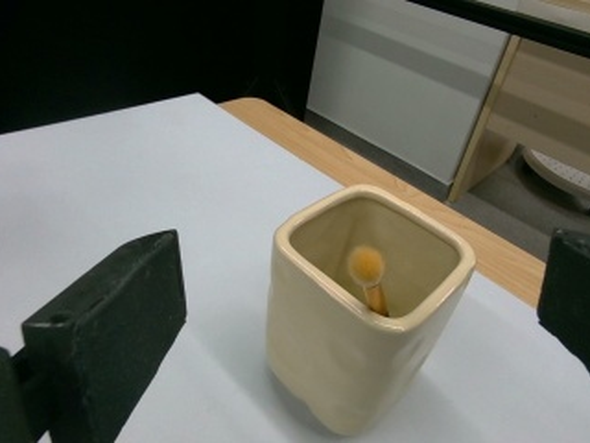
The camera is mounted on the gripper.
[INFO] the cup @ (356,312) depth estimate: 0.16 meters
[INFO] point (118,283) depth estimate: 0.07 meters
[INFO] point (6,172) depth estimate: 0.38 meters
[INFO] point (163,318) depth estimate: 0.09 meters
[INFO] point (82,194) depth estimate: 0.37 meters
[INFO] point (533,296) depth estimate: 0.34 meters
